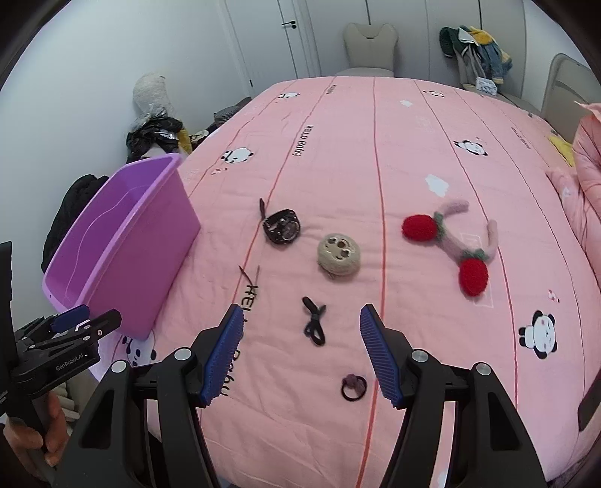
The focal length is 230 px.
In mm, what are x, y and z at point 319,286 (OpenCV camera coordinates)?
(29, 49, 377)

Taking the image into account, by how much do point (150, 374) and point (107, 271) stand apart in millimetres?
289

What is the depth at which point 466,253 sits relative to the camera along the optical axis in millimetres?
318

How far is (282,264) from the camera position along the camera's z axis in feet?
1.355

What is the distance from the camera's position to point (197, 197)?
568 mm

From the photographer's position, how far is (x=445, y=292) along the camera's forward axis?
321mm

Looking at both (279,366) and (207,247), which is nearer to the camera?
(279,366)

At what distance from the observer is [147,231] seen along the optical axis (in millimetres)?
327

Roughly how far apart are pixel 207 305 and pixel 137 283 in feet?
0.442

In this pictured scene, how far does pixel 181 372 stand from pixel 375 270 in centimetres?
34.8

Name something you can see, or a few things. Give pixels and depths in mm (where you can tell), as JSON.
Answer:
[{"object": "pink bedspread", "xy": [413, 150], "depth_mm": 551}, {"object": "beige round clip", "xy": [340, 255], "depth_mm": 360}, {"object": "purple tub", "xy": [150, 240], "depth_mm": 338}, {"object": "chair", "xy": [370, 48]}, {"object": "red strawberry hair clip", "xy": [447, 244], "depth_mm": 352}, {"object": "black watch", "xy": [281, 227], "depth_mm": 410}]

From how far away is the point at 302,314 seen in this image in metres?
0.353

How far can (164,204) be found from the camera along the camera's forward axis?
0.361 meters

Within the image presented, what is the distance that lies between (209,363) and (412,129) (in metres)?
0.820

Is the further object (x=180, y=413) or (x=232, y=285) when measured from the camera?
(x=232, y=285)

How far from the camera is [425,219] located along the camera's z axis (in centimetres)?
36.9

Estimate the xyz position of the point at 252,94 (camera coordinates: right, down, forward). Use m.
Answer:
(-0.679, -2.214, 2.537)
